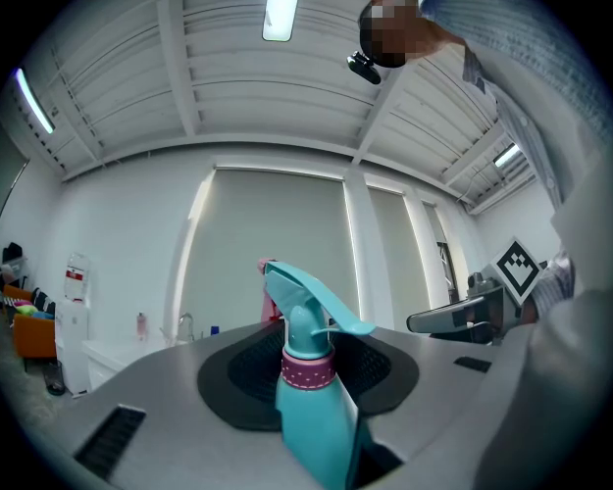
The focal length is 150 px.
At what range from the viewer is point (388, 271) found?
60.21 inches

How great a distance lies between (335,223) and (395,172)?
4.988 ft

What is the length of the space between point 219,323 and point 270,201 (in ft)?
4.043

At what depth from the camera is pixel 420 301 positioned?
148.1 centimetres

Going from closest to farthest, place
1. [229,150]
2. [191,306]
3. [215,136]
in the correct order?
[191,306], [215,136], [229,150]

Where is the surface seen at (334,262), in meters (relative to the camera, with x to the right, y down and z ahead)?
(0.274, 0.166, 1.402)

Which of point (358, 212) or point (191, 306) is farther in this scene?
point (358, 212)

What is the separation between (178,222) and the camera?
3.445 ft

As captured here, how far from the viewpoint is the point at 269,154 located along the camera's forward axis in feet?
5.020

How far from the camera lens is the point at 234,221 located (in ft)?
4.361

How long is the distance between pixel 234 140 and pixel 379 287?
2.147 m

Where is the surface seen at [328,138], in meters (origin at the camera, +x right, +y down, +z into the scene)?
(0.264, -1.327, 1.601)

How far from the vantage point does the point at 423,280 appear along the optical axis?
1.598 meters

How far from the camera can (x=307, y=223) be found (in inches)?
58.83

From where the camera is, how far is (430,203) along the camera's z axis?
7.460 ft

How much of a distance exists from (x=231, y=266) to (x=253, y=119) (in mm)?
1602

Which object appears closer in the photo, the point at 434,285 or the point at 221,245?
the point at 221,245

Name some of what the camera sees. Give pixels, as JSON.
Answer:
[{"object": "teal spray bottle", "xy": [313, 415]}]
